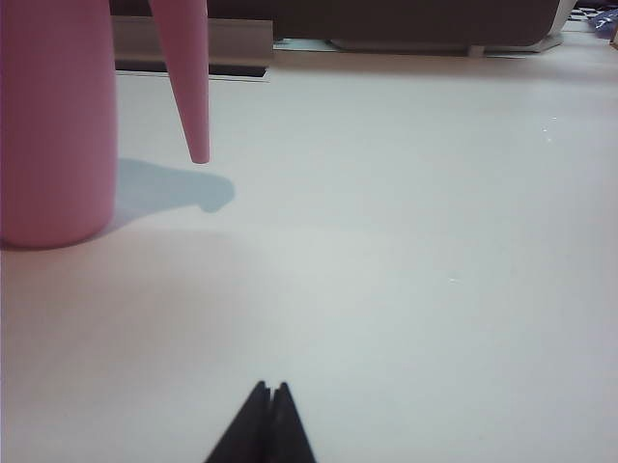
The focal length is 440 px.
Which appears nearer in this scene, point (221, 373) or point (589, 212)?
point (221, 373)

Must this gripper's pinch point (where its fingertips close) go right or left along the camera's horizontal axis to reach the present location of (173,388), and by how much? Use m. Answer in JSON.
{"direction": "left", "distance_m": 0.065}

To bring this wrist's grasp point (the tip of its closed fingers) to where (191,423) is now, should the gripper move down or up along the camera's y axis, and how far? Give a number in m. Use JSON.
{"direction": "down", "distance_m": 0.057}

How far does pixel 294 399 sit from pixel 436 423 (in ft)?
0.235

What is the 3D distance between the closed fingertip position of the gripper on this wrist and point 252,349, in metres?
0.160

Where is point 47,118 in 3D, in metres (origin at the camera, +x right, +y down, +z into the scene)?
(-0.156, -0.066, 0.259)

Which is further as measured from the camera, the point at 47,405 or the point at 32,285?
the point at 32,285

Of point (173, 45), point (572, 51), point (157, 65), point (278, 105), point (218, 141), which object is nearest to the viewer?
point (173, 45)

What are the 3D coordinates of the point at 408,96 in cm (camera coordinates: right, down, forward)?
(12.3, -17.3, 57.2)

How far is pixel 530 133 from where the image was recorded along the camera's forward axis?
0.485 m

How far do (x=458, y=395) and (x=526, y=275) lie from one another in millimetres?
116

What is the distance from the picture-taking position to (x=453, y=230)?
0.344 meters

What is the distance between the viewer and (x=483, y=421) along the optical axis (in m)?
0.217

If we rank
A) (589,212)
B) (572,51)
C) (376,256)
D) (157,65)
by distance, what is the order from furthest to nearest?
(572,51) → (157,65) → (589,212) → (376,256)

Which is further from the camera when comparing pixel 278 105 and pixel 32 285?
pixel 278 105

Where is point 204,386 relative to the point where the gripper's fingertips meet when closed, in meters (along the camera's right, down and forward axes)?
(-0.049, 0.045, 0.136)

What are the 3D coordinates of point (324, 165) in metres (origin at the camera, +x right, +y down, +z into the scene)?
(0.010, -0.063, 0.424)

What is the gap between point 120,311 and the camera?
27.3cm

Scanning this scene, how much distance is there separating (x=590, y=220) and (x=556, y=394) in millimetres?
183

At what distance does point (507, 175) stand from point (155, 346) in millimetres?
337

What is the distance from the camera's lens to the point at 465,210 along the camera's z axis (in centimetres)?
36.5

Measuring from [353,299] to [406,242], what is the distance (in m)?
0.073

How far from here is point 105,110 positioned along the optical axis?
28.5 centimetres

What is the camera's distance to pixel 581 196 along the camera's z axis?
385 millimetres

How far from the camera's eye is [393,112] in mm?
533

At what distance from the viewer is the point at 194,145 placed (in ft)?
1.024

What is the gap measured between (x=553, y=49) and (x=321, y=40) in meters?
0.403
